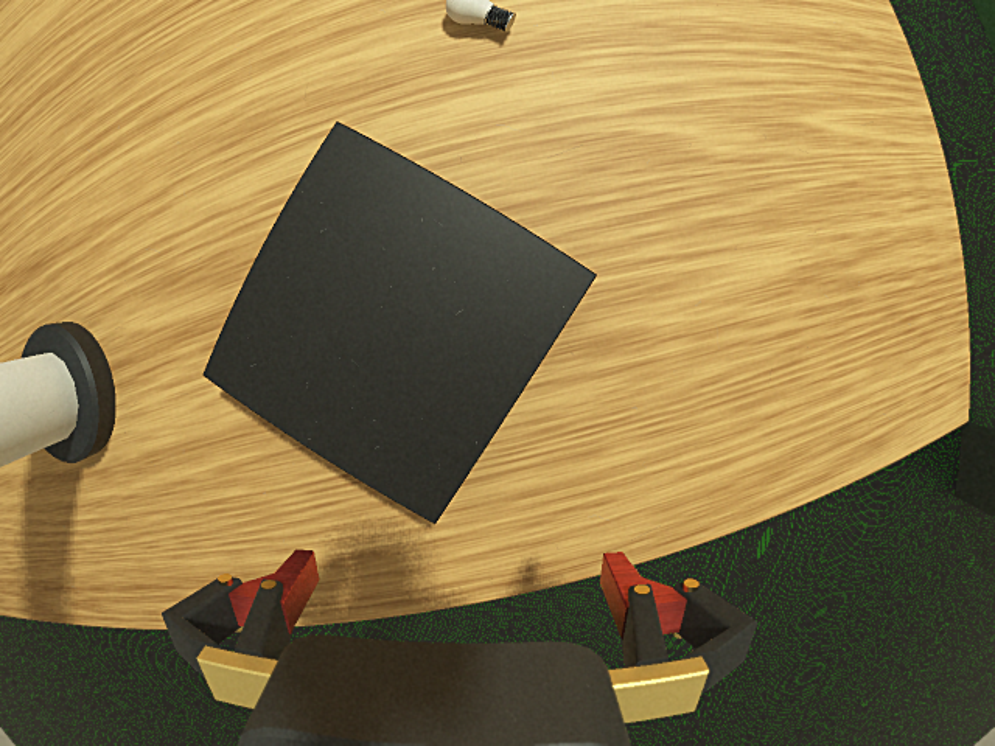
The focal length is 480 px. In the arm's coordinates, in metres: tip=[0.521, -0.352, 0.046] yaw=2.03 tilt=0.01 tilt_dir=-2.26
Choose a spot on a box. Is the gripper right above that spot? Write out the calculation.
Box: at (392, 320)
Spot straight below the gripper: (467, 469)
Gap right in the picture ≈ -0.029 m
Gap up in the picture ≈ 0.077 m
Picture right, in the arm's axes = (cos(yaw), sin(yaw)) = (cos(2.03), sin(2.03)) = (-0.443, 0.896)
Picture up, in the arm's axes = (-sin(yaw), cos(yaw)) = (-0.896, -0.443)
Move = gap right × picture right + gap up × picture up = -0.029 × (-0.443, 0.896) + 0.077 × (-0.896, -0.443) = (-0.056, -0.060) m
Goal = tip + move = (0.521, -0.352) + (-0.056, -0.060) = (0.465, -0.412) m
Distance to move = √((-0.056)² + (-0.060)²) = 0.082 m
Lined up (within 0.02 m)? 0.082 ≥ 0.02, so no
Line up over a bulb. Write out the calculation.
Bulb: at (479, 13)
Spot straight below the gripper: (467, 469)
Gap right in the picture ≈ 0.007 m
Gap up in the picture ≈ 0.228 m
Picture right, in the arm's axes = (cos(yaw), sin(yaw)) = (cos(2.03), sin(2.03)) = (-0.443, 0.896)
Picture up, in the arm's axes = (-sin(yaw), cos(yaw)) = (-0.896, -0.443)
Move = gap right × picture right + gap up × picture up = 0.007 × (-0.443, 0.896) + 0.228 × (-0.896, -0.443) = (-0.207, -0.095) m
Goal = tip + move = (0.521, -0.352) + (-0.207, -0.095) = (0.314, -0.447) m
Distance to move = √((-0.207)² + (-0.095)²) = 0.228 m
Already lined up (within 0.02 m)? 0.228 ≥ 0.02, so no
